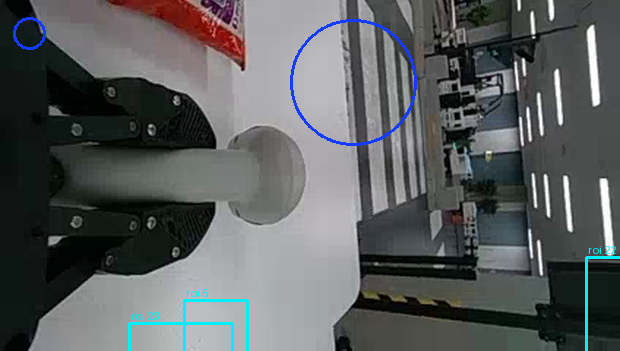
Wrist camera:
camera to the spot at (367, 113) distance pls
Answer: Around 316 centimeters
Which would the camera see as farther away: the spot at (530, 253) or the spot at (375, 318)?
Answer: The spot at (530, 253)
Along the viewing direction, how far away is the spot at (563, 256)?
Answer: Around 751 centimeters
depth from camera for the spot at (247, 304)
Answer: Around 31 centimeters
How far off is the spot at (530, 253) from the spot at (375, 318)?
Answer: Around 1274 centimeters
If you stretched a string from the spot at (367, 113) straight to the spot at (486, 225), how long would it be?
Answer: Around 1193 centimeters
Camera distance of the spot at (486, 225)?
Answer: Around 1284 centimeters
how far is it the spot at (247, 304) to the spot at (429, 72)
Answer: Around 676 centimeters
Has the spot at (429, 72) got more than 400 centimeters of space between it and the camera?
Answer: Yep
